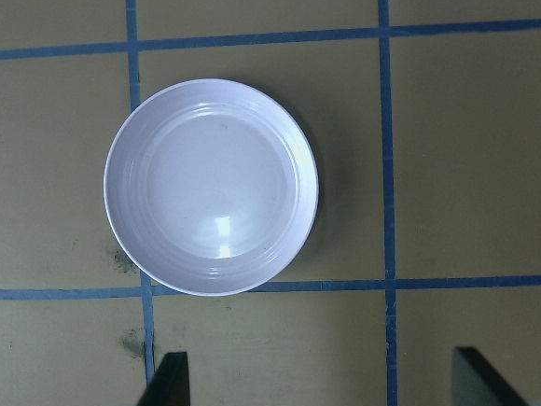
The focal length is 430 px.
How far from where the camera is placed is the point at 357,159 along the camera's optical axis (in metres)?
0.411

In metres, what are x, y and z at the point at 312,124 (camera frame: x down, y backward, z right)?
(-0.075, -0.413, 0.041)

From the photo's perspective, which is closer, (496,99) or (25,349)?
(496,99)

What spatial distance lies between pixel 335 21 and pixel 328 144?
0.116 meters

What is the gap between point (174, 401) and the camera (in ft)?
0.419

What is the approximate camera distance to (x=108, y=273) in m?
0.440

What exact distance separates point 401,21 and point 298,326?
30.8 cm

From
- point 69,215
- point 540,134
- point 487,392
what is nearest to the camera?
point 487,392

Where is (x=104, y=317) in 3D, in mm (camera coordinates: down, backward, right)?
(116, -444, -168)

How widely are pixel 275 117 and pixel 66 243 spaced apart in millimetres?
246

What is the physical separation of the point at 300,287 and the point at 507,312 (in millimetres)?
200

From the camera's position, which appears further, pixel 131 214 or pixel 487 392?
pixel 131 214

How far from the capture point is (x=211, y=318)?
43.3cm

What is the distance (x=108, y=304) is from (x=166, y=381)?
348mm

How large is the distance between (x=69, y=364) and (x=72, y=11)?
0.355m

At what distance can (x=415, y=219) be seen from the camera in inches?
16.11

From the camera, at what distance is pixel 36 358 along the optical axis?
453mm

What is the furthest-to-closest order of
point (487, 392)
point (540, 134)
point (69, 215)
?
point (69, 215)
point (540, 134)
point (487, 392)

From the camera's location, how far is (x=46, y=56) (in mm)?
433

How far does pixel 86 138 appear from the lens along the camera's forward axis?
0.434 meters

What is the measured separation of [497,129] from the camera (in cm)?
39.7

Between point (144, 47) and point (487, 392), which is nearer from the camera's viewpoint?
point (487, 392)

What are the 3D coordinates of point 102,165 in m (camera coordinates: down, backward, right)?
(-0.037, -0.434, -0.167)
